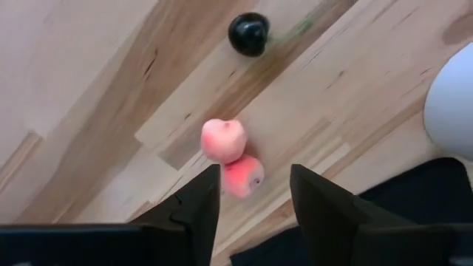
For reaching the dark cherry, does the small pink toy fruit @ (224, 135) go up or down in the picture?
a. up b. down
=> a. up
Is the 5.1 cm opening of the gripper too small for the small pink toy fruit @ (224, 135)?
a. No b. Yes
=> a. No
